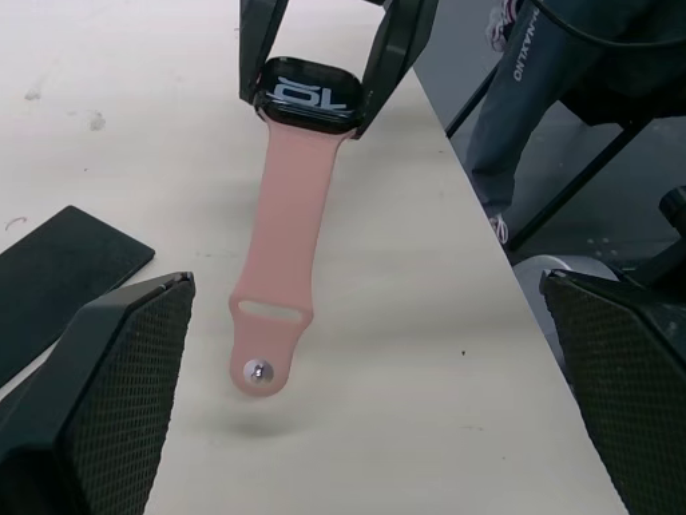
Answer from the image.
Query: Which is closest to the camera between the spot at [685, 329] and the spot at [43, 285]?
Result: The spot at [685, 329].
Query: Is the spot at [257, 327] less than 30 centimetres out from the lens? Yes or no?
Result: Yes.
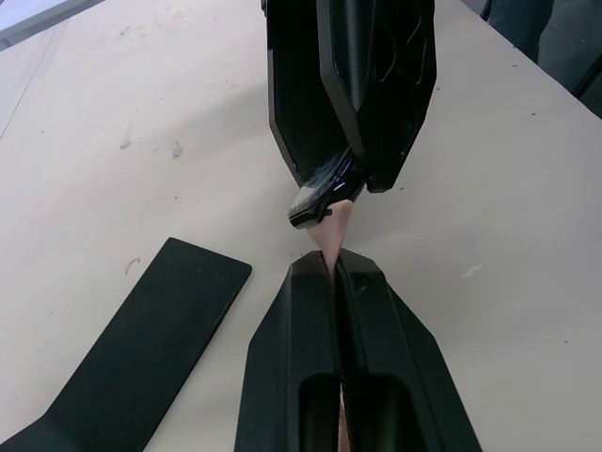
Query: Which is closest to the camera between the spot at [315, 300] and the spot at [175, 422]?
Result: The spot at [315, 300].
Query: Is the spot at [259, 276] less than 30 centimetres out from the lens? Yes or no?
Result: Yes.
